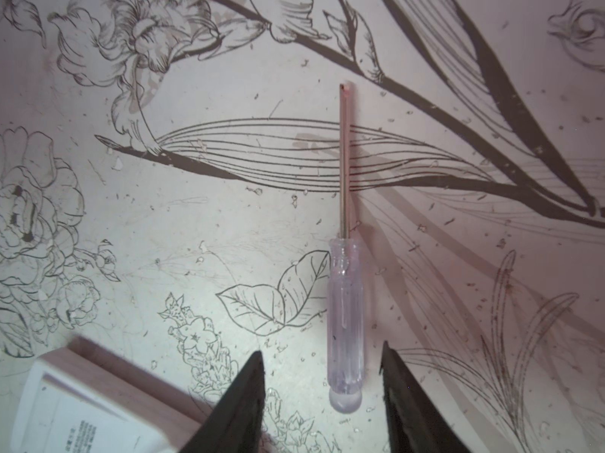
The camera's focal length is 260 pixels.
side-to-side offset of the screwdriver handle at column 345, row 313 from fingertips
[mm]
The left/right gap between the gripper fingers and the screwdriver handle at column 345, row 313 measures 13 millimeters to the right.

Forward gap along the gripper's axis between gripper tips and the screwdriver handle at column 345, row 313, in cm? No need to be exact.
Only counting the approach direction, the screwdriver handle at column 345, row 313 is forward of the fingertip plane by 3 centimeters.

